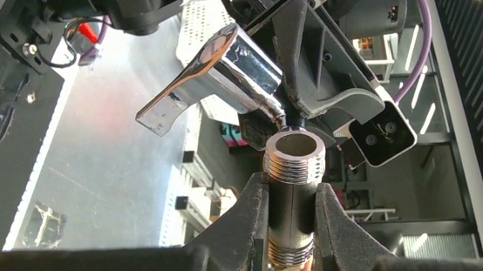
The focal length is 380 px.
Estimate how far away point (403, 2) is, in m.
0.303
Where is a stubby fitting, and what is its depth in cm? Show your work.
Position in the image: (295, 147)
Edge pixels: (294, 130), (294, 266)
Size in the image = 266 − 130 = 136 px
Physical size ≈ 5.0 cm
Distance from the camera = focal length × physical size ÷ size in the image = 380 × 5.0 ÷ 136 = 14.0 cm
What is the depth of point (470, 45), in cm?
424.7
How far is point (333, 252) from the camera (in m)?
0.073
